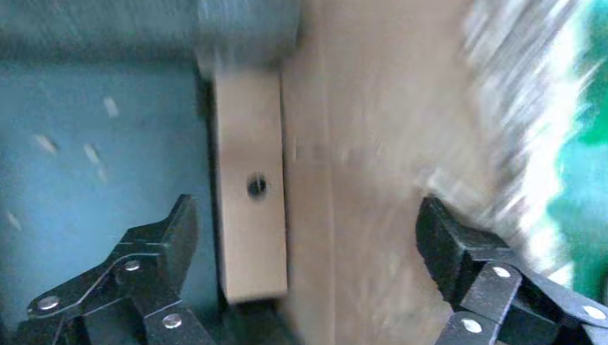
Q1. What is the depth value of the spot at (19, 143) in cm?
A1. I'd estimate 27.8cm.

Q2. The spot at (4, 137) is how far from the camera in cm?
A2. It's roughly 27.5cm from the lens.

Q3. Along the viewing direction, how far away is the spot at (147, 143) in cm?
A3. Close to 30.6cm.

